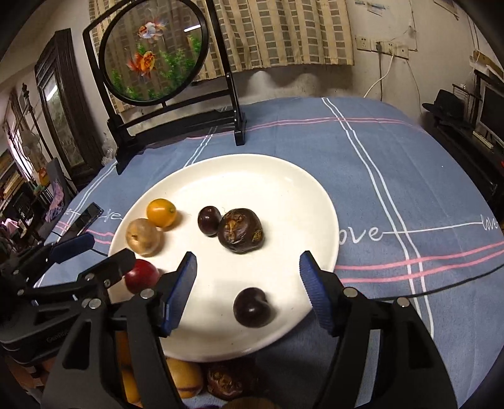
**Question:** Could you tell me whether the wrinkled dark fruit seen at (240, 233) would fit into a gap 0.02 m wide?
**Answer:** no

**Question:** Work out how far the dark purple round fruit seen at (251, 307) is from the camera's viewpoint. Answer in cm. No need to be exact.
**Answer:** 12

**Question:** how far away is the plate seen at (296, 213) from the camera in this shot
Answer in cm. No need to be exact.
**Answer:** 20

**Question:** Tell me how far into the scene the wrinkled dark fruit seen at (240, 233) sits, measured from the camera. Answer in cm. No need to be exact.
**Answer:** 18

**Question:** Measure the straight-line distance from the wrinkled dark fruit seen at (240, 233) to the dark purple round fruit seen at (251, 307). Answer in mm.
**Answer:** 72

